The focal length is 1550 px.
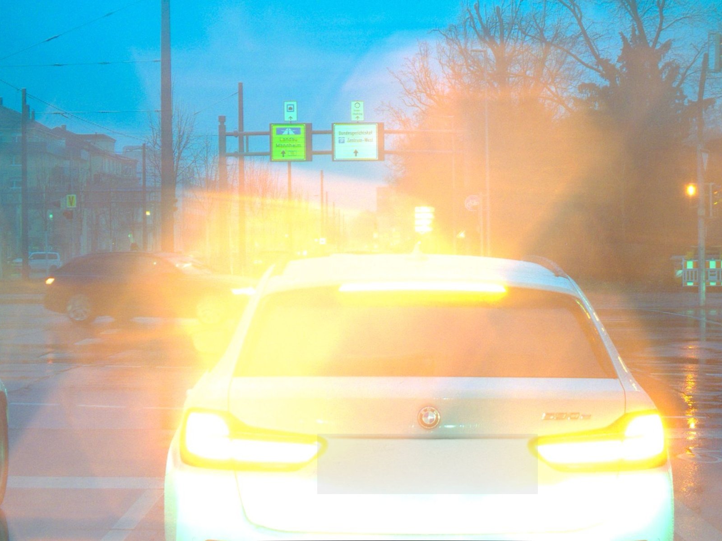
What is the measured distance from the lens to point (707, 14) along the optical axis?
54.3ft

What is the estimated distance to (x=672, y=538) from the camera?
4930mm

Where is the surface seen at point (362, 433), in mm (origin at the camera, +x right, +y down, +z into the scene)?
(4, 514, 4892)

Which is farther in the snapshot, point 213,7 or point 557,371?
point 213,7

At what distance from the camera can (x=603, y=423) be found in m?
4.91

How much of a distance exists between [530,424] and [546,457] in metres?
0.12

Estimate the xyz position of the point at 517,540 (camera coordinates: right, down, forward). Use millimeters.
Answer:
(495, 851, 4889)

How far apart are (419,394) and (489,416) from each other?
23 cm

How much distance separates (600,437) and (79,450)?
1645 millimetres

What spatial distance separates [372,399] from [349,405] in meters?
0.07

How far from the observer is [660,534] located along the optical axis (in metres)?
4.90

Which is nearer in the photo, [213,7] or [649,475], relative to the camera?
[649,475]

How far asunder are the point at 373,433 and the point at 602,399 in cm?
74

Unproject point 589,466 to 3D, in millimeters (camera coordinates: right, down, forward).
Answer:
(725, 622, 4911)

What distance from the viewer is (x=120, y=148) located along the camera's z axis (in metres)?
49.0

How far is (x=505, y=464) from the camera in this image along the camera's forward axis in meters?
4.90

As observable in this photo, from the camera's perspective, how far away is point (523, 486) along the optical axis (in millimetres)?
4932

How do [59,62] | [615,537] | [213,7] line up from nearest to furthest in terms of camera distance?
[615,537]
[59,62]
[213,7]

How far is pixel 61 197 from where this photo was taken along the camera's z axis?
48.8 metres

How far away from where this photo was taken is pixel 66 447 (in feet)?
16.2

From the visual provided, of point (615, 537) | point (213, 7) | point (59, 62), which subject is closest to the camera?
point (615, 537)

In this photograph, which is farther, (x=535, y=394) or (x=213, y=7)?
(x=213, y=7)

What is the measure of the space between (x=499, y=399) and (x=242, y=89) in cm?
6482
